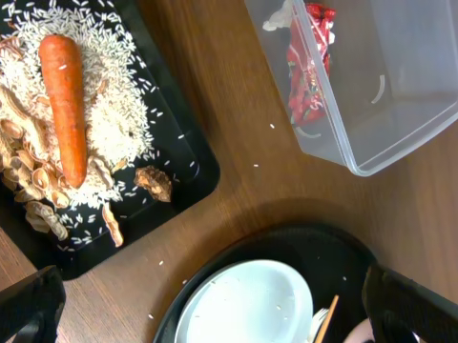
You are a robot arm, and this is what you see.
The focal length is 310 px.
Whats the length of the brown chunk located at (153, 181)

approx. 1.6 inches

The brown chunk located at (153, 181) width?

approx. 1.0 inches

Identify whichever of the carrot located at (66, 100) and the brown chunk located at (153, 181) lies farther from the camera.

the brown chunk

